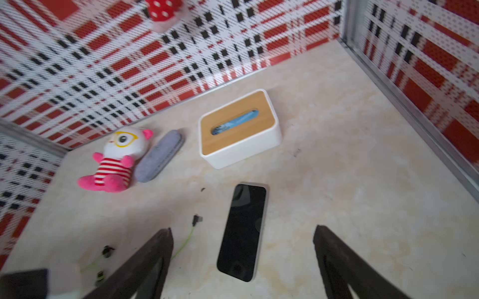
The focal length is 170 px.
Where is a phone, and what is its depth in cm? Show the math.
Location: (240, 244)
Edge pixels: (225, 228), (260, 235)
Apparent size = sqrt((260 - 225)^2 + (235 - 228)^2) = 36 px
True size ≈ 6.9 cm
Distance from the camera = focal length * true size / apparent size = 170 * 6.9 / 36 = 32.6 cm
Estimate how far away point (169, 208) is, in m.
0.399
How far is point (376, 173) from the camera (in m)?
0.287
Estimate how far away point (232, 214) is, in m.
0.330
